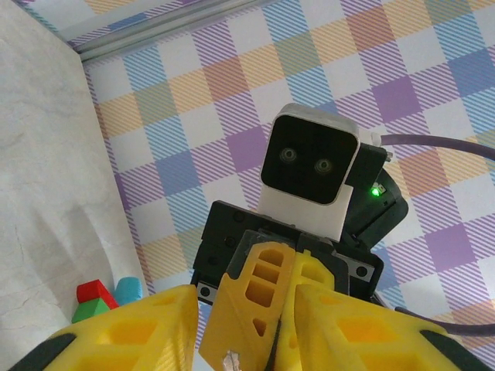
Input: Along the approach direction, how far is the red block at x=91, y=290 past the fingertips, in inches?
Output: 9.5 inches in the pointing direction.
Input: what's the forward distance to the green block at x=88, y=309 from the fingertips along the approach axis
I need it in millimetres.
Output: 220 millimetres in the pointing direction.
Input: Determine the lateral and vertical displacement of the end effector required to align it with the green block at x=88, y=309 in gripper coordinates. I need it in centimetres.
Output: Shift 20.5 centimetres to the left and 25.0 centimetres down.
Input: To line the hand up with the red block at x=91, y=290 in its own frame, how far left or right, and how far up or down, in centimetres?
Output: To line the gripper up with the red block at x=91, y=290 in its own frame, it should move 20.8 centimetres to the left and 23.7 centimetres down.
